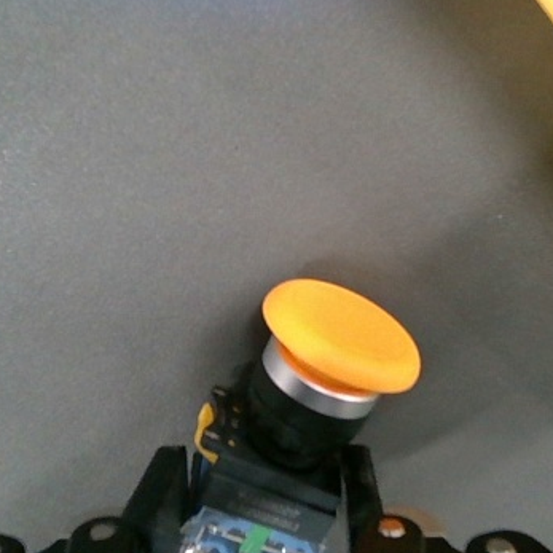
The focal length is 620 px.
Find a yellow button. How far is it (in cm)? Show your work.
Location: (346, 345)
Edges: (265, 302), (416, 378)
Span in the image = √((416 − 265)² + (378 − 302)²) = 169 px
Physical span ≈ 3.9 cm
Distance from the camera = focal length × physical span ÷ span in the image = 620 × 3.9 ÷ 169 = 14.3 cm
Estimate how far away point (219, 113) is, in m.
0.144
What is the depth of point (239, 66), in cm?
14.0
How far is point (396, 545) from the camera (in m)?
0.112
